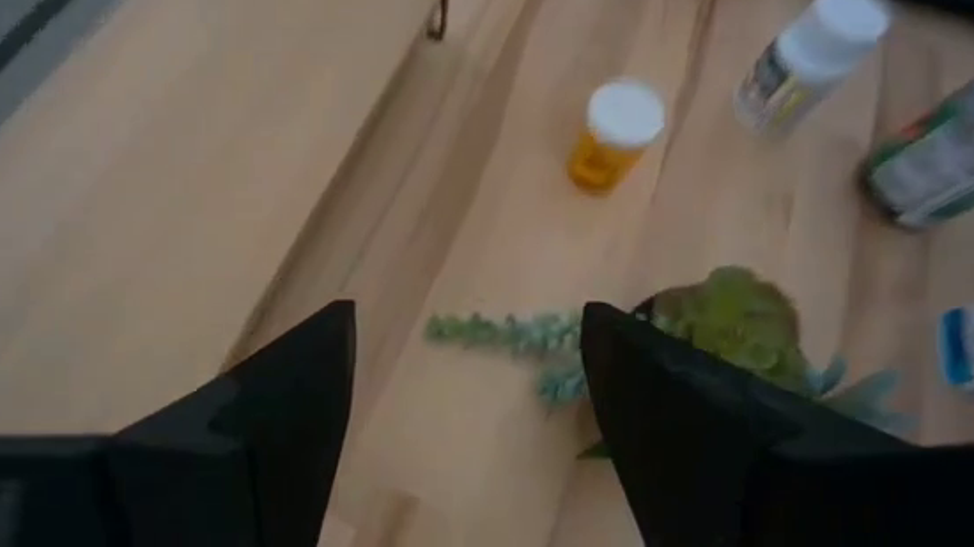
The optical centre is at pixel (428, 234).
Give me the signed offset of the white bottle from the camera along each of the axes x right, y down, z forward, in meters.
[0.243, -0.116, 0.349]
